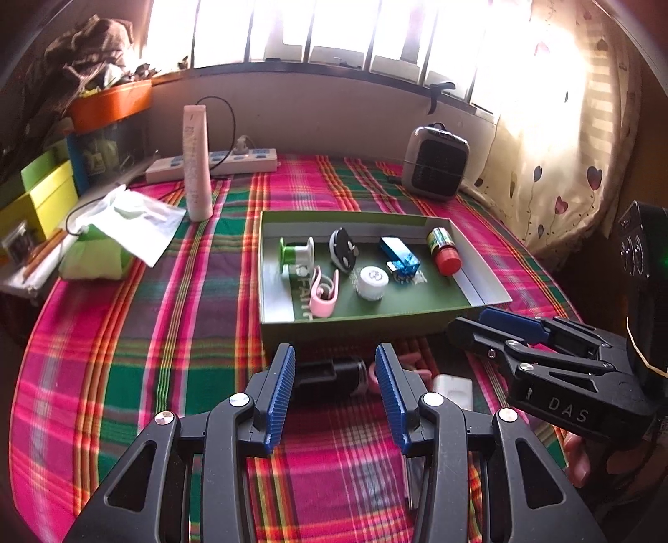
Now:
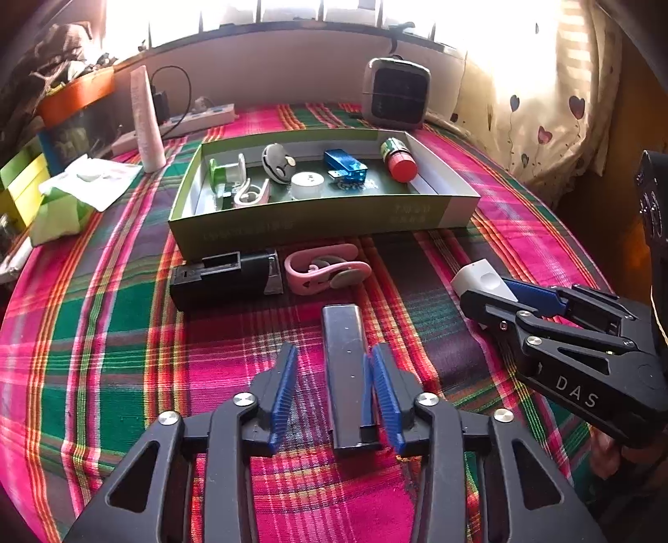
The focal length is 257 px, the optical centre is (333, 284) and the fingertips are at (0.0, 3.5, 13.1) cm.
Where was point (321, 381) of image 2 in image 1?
[396, 462]
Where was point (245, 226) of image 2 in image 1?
[331, 332]
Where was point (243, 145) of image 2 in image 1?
[304, 218]
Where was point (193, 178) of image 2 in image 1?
[259, 254]
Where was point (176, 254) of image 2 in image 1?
[252, 341]
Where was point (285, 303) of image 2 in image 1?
[364, 401]
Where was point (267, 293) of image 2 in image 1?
[352, 395]
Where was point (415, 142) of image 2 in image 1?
[456, 231]
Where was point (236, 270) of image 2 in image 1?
[332, 380]
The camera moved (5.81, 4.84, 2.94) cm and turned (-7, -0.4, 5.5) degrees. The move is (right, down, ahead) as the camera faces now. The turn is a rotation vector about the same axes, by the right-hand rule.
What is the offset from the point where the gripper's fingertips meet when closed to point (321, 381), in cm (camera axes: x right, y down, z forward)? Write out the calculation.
Same point in image 1: (396, 462)
Lens distortion: too large to triangulate
Depth by eye: about 12.1 cm
Right of the camera: about -0.6 cm
Down from the camera: about 4.8 cm
From the fingertips = (right, down, depth) - fingertips = (-0.6, 4.8, 12.1) - (0.0, 3.5, 13.1) = (-0.6, 1.3, -1.0) cm
Between the fingers? maybe
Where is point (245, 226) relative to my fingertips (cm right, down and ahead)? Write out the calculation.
Same point in image 1: (331, 332)
Lens distortion: small
With the camera's turn undone = (331, 332) rotated by (7, 0.4, -5.5) degrees = (336, 300)
Shift in x = 336 - 245 = 91 px
Pixels from centre = 336 - 333 = 3 px
Depth = (focal length * move right - pixels from centre * move ahead) / shift = (257 * 5.81 - 3 * 2.94) / 91 = (1493.17 - 8.82) / 91 = 1484.35 / 91 = 16.3 cm
Right of the camera: about -5.9 cm
Down from the camera: about -3.9 cm
From the fingertips = (right, down, depth) - fingertips = (-5.9, -3.9, 16.3) - (0.0, 3.5, 13.1) = (-5.9, -7.4, 3.2) cm
Between the fingers? no
